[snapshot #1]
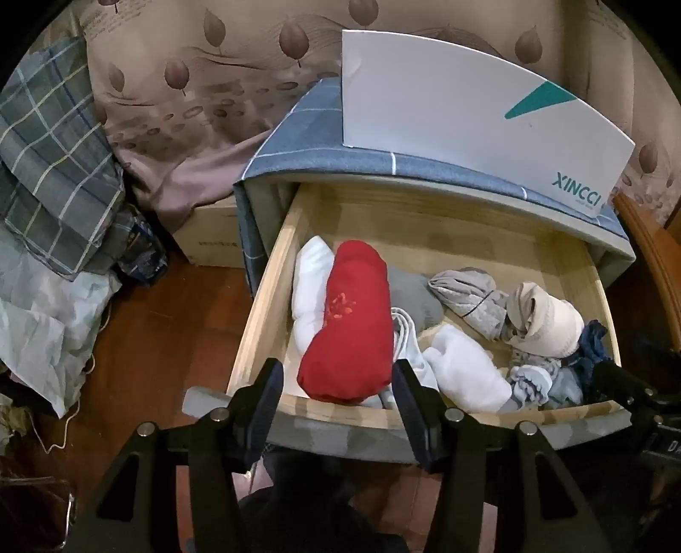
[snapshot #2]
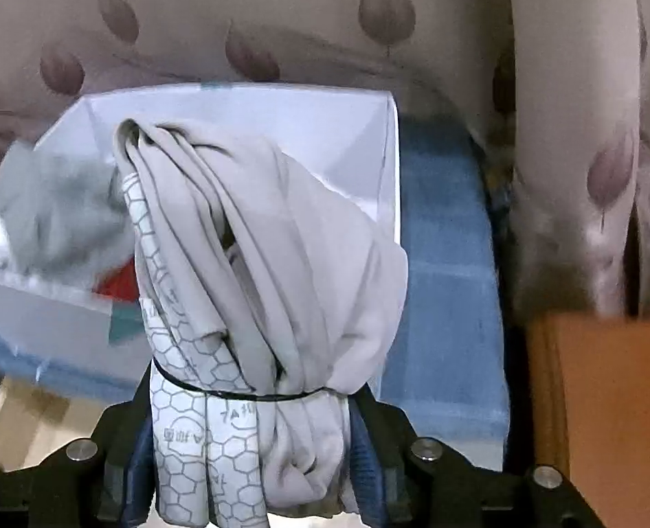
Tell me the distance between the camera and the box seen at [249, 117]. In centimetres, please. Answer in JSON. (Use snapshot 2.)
{"value_cm": 35.3}
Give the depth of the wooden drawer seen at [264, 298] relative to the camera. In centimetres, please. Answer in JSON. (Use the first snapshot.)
{"value_cm": 21.3}
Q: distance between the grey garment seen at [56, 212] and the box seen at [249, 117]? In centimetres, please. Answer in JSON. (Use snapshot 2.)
{"value_cm": 19.6}
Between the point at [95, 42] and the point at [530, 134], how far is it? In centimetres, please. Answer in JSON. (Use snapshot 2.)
{"value_cm": 49.8}
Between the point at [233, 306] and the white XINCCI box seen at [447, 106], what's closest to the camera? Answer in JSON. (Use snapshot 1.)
{"value": "white XINCCI box seen at [447, 106]"}
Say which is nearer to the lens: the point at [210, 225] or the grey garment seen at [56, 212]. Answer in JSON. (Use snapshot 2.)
{"value": "point at [210, 225]"}
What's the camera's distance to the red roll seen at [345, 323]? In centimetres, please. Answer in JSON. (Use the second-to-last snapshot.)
{"value_cm": 16.3}
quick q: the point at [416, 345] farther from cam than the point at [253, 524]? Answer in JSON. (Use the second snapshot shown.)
{"value": true}
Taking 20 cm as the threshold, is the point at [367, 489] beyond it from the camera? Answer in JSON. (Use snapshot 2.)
{"value": false}
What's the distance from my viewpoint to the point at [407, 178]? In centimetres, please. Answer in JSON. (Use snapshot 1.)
{"value_cm": 19.3}
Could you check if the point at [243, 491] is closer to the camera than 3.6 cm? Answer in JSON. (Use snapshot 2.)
{"value": false}
